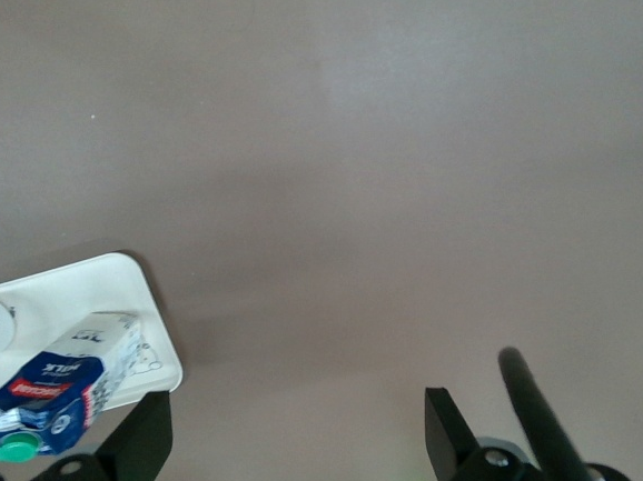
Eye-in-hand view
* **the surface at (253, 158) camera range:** 549 mm
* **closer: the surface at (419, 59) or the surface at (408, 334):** the surface at (419, 59)
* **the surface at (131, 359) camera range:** 579 mm
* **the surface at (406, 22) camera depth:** 510 mm
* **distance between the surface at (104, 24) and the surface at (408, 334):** 559 mm
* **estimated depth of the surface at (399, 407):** 656 mm
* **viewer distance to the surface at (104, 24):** 502 mm
